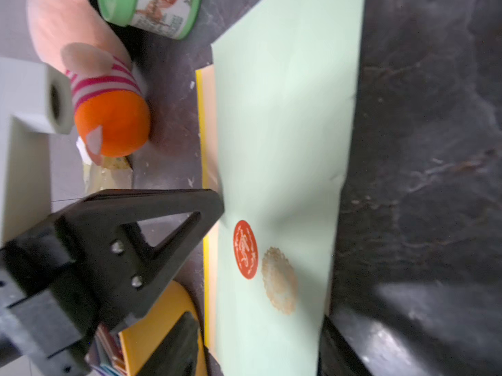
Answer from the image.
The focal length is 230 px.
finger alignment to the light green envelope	0.5 inches right / 3.7 inches up
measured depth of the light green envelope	4.1 inches
